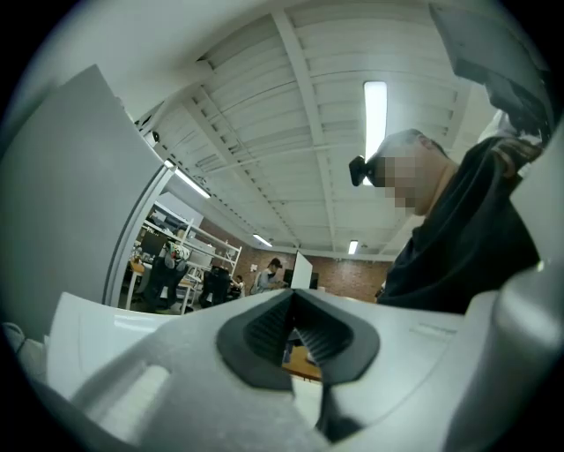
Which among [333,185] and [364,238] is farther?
[364,238]

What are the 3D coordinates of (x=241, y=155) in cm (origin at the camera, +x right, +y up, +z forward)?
(-73.3, 112.0, 194.0)

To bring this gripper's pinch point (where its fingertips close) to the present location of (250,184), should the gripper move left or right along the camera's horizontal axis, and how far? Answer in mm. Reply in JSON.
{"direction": "left", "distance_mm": 696}

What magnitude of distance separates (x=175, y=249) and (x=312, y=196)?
7.707 ft

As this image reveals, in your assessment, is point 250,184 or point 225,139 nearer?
point 225,139

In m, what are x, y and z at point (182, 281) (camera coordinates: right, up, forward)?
(-1.597, -0.858, 1.663)

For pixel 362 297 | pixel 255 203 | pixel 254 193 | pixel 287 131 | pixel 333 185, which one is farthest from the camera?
pixel 362 297

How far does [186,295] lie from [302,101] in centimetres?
299.3

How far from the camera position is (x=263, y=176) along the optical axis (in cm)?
231.3

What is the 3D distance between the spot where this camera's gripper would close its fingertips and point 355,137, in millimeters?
1808

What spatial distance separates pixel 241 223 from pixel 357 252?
4.17m

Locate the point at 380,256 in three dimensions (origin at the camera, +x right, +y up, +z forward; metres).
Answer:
(3.308, -1.097, 4.100)

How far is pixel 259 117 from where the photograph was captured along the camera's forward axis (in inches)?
52.53

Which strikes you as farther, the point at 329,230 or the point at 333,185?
the point at 329,230

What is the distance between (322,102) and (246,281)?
531.7cm

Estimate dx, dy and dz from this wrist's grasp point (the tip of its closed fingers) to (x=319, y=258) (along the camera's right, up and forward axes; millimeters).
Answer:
(1225, -1179, 4747)

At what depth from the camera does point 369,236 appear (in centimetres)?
344.8

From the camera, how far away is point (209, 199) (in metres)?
3.21

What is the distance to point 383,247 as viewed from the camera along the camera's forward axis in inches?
140.41

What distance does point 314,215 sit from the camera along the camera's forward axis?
124.91 inches

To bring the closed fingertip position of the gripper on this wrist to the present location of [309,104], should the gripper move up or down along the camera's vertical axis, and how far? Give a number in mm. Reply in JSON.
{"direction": "up", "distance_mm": 1183}

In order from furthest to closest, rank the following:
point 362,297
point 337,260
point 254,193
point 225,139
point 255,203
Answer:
point 337,260
point 362,297
point 255,203
point 254,193
point 225,139

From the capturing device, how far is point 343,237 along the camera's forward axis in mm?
3907

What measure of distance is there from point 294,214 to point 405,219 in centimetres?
250.9

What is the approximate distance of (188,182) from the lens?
6.831ft

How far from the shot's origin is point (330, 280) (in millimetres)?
4373

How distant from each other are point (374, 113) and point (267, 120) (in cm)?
117.4
